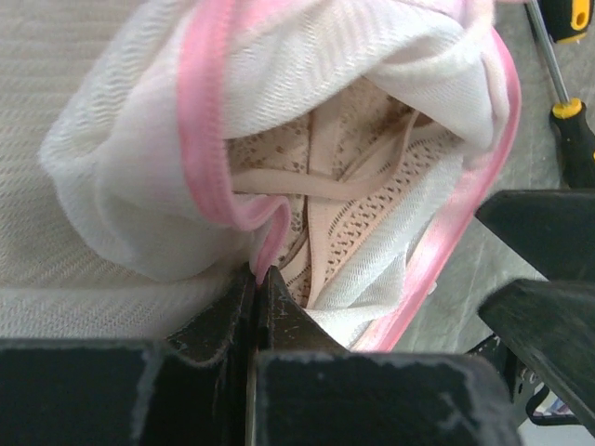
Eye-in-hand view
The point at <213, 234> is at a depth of 5 in.
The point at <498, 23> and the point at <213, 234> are 9 in apart.
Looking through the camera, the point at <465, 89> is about 5 in away.
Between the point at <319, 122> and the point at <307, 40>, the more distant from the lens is the point at <319, 122>.
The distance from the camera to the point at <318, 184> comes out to 6 in.
